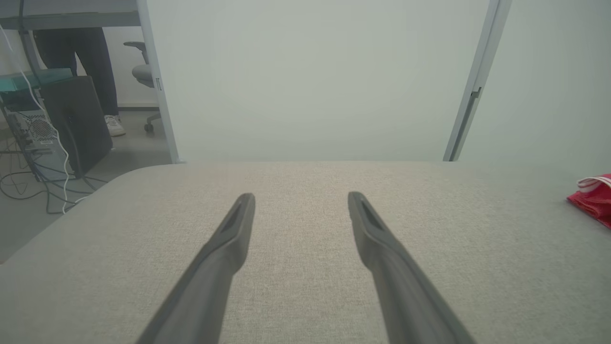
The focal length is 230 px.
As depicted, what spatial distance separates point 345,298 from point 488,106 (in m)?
0.836

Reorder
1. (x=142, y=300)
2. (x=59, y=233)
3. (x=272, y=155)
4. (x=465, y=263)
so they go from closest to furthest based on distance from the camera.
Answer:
1. (x=142, y=300)
2. (x=465, y=263)
3. (x=59, y=233)
4. (x=272, y=155)

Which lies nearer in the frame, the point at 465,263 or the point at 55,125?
the point at 465,263

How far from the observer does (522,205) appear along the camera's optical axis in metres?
0.359

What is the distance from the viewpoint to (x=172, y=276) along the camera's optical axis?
0.239 metres

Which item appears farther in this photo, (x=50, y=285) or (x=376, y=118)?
(x=376, y=118)

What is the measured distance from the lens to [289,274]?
24.2 centimetres

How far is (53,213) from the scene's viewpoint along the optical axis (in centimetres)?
92.5

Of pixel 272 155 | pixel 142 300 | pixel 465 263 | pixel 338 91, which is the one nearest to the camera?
pixel 142 300

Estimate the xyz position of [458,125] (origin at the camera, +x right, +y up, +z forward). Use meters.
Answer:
(0.515, 0.134, 0.774)

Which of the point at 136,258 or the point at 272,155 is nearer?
the point at 136,258

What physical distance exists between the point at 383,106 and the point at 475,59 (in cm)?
29.0

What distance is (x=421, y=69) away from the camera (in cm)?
68.1

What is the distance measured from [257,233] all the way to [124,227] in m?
0.180

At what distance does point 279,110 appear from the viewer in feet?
2.388

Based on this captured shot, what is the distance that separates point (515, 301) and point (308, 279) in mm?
204

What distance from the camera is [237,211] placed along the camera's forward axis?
0.299ft

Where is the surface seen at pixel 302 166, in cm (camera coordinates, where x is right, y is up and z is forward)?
(-0.3, -0.2, 47.4)

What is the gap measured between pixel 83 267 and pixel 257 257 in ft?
0.631

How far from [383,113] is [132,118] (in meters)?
2.123

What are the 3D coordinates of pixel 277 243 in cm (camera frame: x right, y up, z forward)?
(-3.1, -9.2, 27.8)

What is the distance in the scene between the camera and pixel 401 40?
641 millimetres

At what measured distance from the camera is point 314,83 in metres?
0.690
